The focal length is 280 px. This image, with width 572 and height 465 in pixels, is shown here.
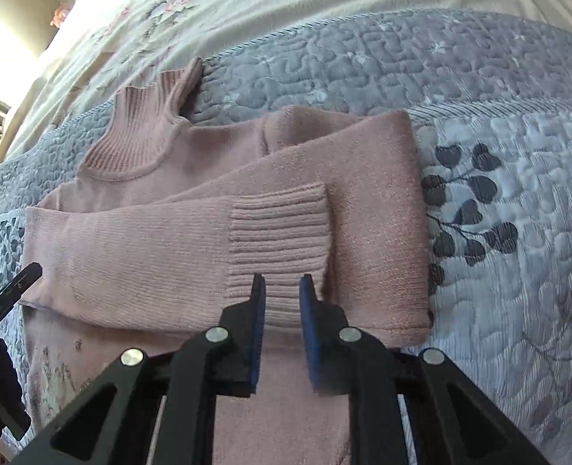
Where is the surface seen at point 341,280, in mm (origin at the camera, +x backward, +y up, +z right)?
(-158, -28, 32)

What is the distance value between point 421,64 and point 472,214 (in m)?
0.146

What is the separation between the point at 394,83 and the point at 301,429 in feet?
0.894

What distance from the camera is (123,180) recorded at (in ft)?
0.879

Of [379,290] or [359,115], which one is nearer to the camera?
[379,290]

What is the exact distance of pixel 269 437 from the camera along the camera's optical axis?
149 mm

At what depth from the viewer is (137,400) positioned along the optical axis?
0.169ft

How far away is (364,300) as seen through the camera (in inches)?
5.84

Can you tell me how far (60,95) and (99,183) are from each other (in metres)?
0.383

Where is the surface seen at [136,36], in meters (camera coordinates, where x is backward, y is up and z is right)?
(-0.378, 0.382, -0.297)

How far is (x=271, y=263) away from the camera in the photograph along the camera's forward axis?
0.570 ft

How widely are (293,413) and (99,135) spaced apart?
0.420 m

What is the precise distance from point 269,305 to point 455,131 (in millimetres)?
181

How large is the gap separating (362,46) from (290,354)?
272 millimetres

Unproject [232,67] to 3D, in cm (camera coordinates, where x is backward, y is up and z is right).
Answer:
(-27.2, 18.9, -6.1)

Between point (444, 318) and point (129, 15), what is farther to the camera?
point (129, 15)

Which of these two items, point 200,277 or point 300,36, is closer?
point 200,277

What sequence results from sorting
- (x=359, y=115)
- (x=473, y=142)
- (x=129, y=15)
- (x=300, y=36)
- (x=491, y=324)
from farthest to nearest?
(x=129, y=15) > (x=300, y=36) > (x=359, y=115) > (x=473, y=142) > (x=491, y=324)

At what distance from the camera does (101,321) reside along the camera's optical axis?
0.205 metres

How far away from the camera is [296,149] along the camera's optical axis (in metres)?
0.188

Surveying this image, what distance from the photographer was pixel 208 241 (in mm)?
201

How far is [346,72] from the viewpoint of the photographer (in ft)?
0.703

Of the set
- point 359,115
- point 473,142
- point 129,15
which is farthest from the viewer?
point 129,15
